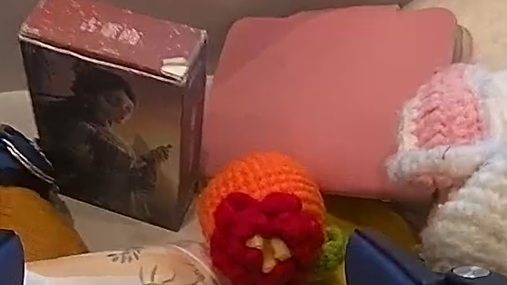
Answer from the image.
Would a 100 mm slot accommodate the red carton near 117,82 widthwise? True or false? true
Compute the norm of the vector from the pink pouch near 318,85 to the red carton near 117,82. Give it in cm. 7.8 cm
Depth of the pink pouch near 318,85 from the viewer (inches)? 9.4 in
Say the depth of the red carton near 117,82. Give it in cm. 20.0 cm
